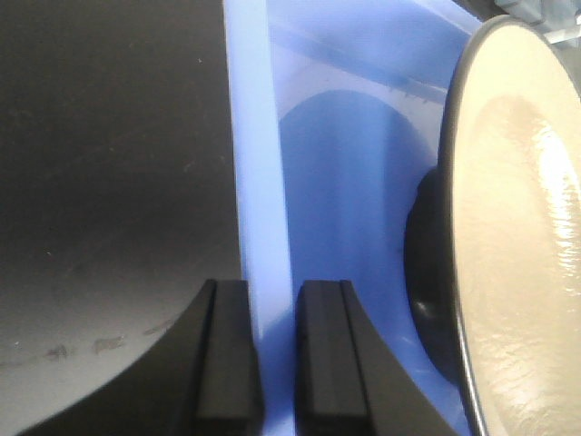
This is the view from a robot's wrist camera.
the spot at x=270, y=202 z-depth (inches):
4
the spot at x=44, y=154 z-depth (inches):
13
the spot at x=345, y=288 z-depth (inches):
4
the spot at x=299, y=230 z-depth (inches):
8
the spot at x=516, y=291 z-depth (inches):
9
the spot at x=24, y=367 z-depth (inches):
13
